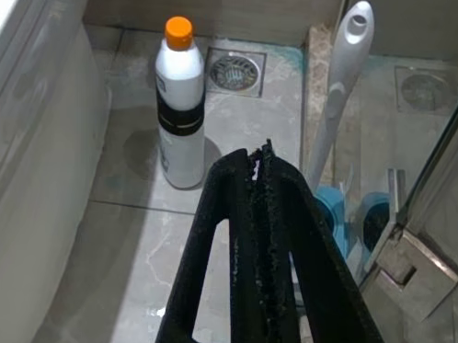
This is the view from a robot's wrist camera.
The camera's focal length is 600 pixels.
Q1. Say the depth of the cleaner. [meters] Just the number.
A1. 0.743

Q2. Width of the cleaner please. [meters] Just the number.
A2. 0.062

